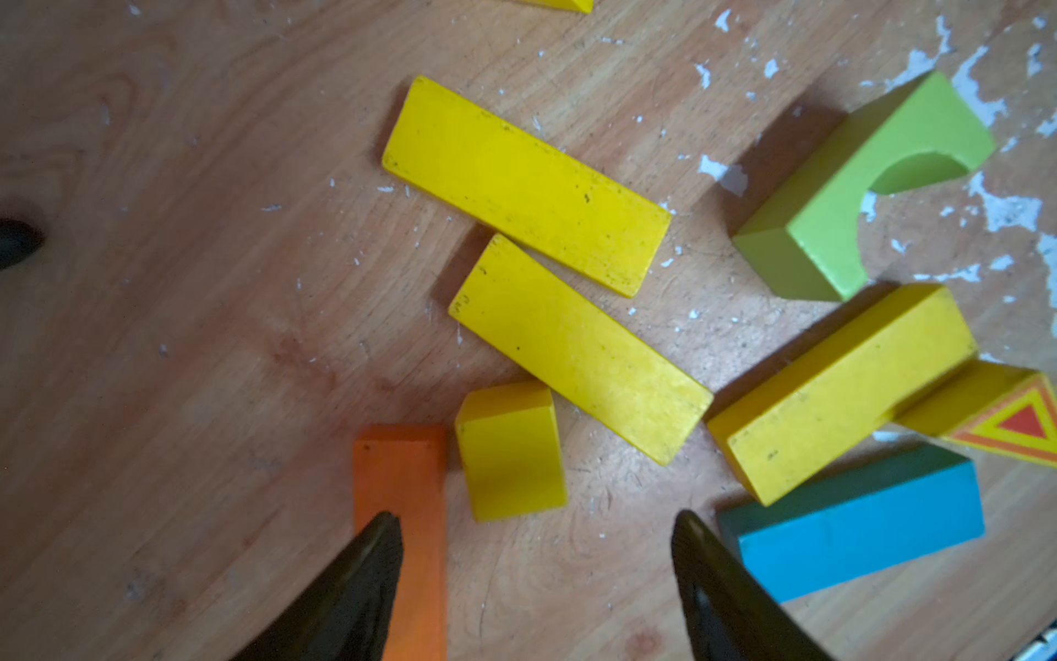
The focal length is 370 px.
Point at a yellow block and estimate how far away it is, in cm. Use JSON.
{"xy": [512, 304], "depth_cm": 12.2}
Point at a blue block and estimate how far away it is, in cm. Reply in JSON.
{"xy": [864, 519], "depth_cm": 13.3}
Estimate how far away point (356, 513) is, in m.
0.124
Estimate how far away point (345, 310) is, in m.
0.132
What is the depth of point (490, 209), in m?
0.118
